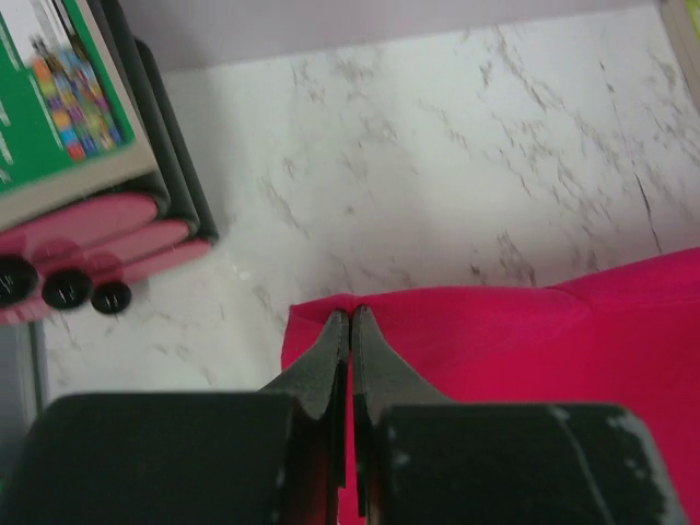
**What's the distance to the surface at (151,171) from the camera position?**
23.5 centimetres

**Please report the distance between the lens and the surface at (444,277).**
40.4 centimetres

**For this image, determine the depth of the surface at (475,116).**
43.0 centimetres

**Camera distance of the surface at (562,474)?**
3.0 centimetres

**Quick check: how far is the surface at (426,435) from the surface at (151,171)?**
24.4 centimetres

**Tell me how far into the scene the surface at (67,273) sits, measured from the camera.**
28.5 centimetres

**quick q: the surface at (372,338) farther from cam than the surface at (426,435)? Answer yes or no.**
yes

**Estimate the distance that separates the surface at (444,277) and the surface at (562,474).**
38.0 centimetres

